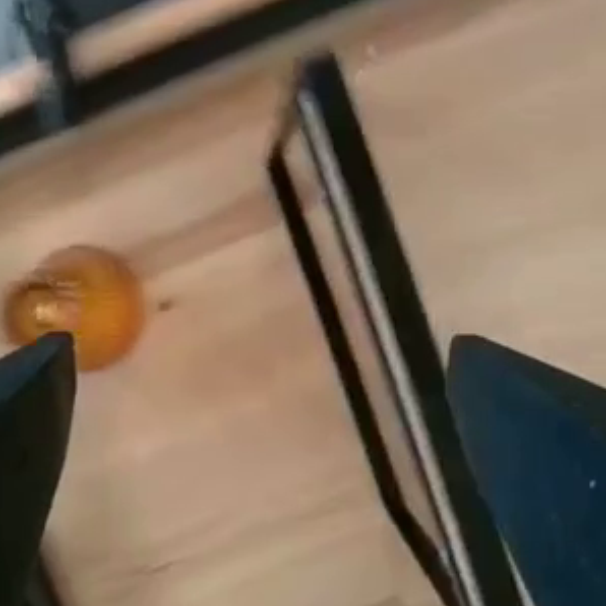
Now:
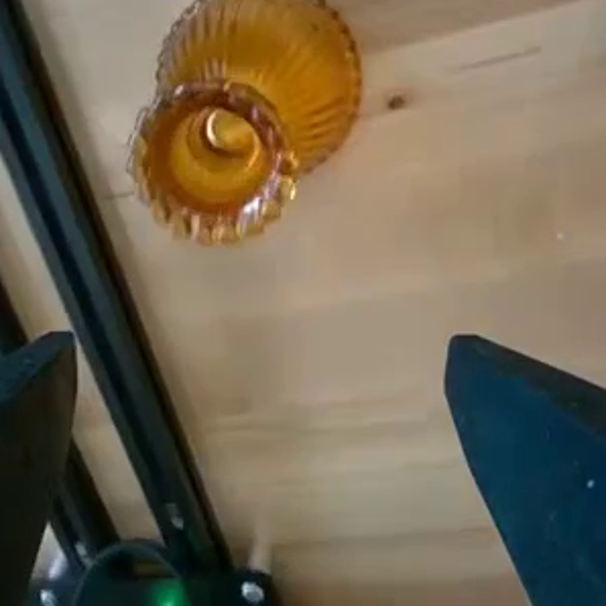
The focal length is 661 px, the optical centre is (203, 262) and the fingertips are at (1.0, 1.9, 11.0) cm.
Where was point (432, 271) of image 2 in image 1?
[214, 412]
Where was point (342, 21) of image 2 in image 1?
[125, 265]
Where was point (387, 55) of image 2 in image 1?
[154, 279]
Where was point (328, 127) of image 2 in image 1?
[121, 317]
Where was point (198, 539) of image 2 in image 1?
out of view
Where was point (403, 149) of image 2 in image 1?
[174, 333]
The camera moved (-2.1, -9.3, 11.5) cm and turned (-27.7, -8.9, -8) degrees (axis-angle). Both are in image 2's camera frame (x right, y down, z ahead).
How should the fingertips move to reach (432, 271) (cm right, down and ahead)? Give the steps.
Match in image 1: (214, 412)
Lens distortion: small
Corrected for the turn = (214, 412) rotated by (27.7, 8.9, 8) degrees = (322, 94)
Shift in y = 94 - 271 = -177 px
Pixels from centre = 94 - 262 = -168 px
Depth = (focal length · move down - pixels from centre · move ahead) / shift = (661 · (-9.3) - (-168) · 11.5) / (-177) = (-6147.3 - (-1932)) / (-177) = -4215.3 / (-177) = 23.8 cm
Right of the camera = (x - centre x) · depth / focal length = (432 - 203) · 23.8 / 661 = 8.2 cm
Down from the camera = (y - centre y) · depth / focal length = (271 - 262) · 23.8 / 661 = 0.3 cm
From the fingertips = (right, down, depth) - fingertips = (8.2, 0.3, 23.8) - (1.0, 1.9, 11.0) = (7.2, -1.6, 12.8) cm
If I closed now, would that point be between the fingertips? no
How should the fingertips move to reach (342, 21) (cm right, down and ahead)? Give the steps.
Match in image 1: (125, 265)
Lens distortion: small
Corrected for the turn = (125, 265) rotated by (27.7, 8.9, 8) degrees = (252, -85)
Shift in y = -85 - 21 = -106 px
Pixels from centre = -85 - 262 = -347 px
Depth = (focal length · move down - pixels from centre · move ahead) / shift = (661 · (-9.3) - (-347) · 11.5) / (-106) = (-6147.3 - (-3990.5)) / (-106) = -2156.8 / (-106) = 20.3 cm
Right of the camera = (x - centre x) · depth / focal length = (342 - 203) · 20.3 / 661 = 4.3 cm
Down from the camera = (y - centre y) · depth / focal length = (21 - 262) · 20.3 / 661 = -7.4 cm
From the fingertips = (right, down, depth) - fingertips = (4.3, -7.4, 20.3) - (1.0, 1.9, 11.0) = (3.3, -9.3, 9.3) cm
If I closed now, would that point be between the fingertips? no
